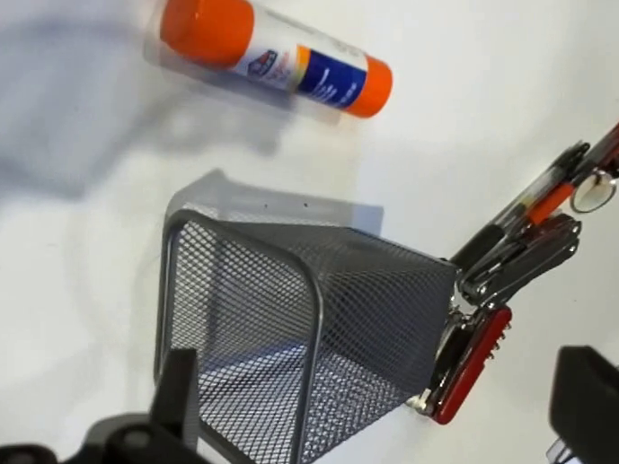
Grasp planning: width of the orange glue stick near (276, 49)? Answer in a sentence. -> The breadth of the orange glue stick near (276, 49) is about 0.027 meters.
Distance of the orange glue stick near (276, 49) from the lens? Answer in a sentence. -> The distance from the camera to the orange glue stick near (276, 49) is 0.262 meters.
Q: distance between the orange glue stick near (276, 49) and the grey basket near (376, 314)? Answer in a sentence. -> A string stretched from the orange glue stick near (276, 49) to the grey basket near (376, 314) would measure 0.113 meters.
